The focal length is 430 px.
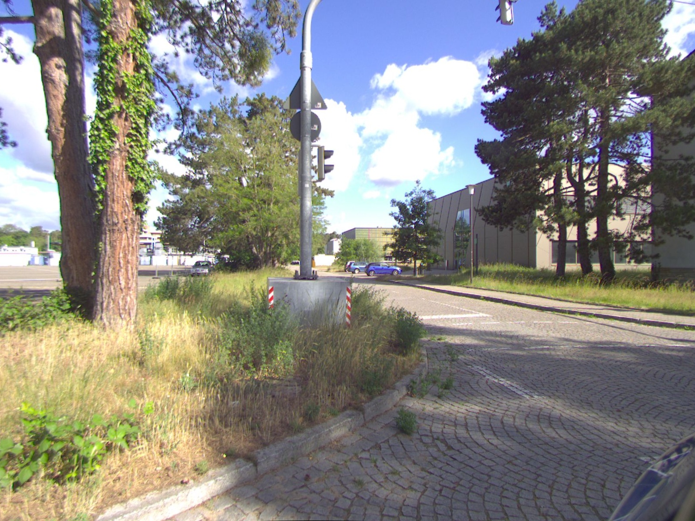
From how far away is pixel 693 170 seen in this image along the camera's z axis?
23470mm

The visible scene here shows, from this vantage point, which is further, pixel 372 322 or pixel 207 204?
pixel 207 204

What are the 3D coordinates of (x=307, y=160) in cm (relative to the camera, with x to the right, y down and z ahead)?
(-75, -177, 787)

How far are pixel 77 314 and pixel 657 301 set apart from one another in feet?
52.5

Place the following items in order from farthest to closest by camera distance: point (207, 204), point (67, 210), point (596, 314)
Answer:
point (207, 204)
point (596, 314)
point (67, 210)

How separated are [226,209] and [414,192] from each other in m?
16.1

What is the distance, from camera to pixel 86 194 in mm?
6814

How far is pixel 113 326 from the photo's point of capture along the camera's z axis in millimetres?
6635

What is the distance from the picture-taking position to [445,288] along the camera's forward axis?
22.8 m

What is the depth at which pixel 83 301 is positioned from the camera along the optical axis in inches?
293

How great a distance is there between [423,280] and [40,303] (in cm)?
2568

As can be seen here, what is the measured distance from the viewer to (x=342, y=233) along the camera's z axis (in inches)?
2665

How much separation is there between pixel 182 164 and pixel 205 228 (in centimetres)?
972

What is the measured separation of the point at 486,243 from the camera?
49435 millimetres

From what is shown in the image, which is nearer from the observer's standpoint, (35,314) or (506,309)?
(35,314)

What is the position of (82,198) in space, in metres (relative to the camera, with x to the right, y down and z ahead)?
(-4.73, -1.06, 7.34)

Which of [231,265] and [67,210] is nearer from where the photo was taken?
[67,210]

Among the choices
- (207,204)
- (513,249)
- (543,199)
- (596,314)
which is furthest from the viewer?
(513,249)

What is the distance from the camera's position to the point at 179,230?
40.6 meters

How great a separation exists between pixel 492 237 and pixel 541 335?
41.2m

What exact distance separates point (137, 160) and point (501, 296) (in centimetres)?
1478

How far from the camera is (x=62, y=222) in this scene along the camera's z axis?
7352 mm

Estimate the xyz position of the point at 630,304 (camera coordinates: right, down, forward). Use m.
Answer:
(8.81, 1.30, 14.24)
